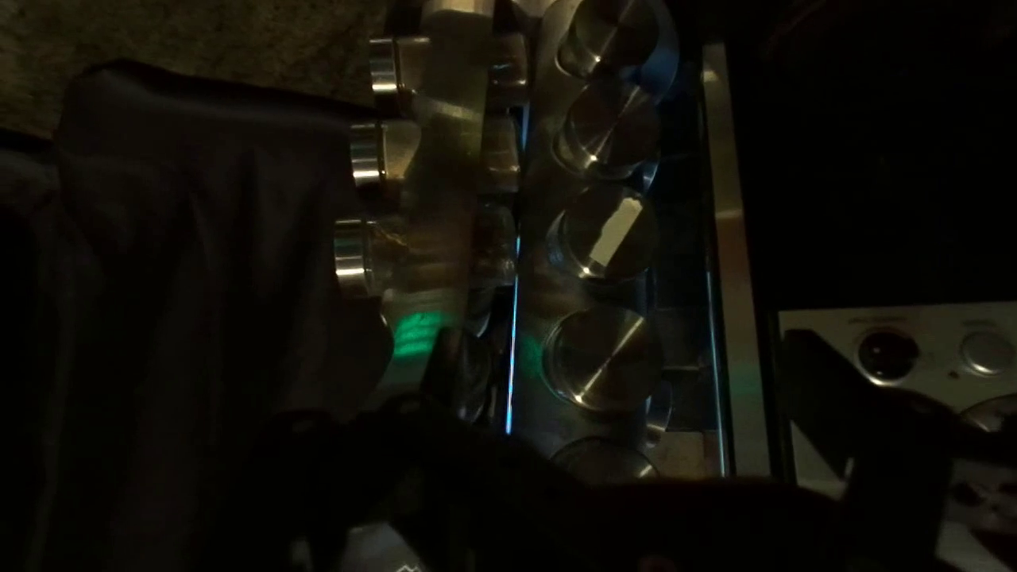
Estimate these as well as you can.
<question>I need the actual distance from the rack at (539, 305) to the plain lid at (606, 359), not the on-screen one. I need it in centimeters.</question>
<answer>5.0cm</answer>
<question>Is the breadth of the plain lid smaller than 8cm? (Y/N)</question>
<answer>Y</answer>
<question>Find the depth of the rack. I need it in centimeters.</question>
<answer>27.6cm</answer>
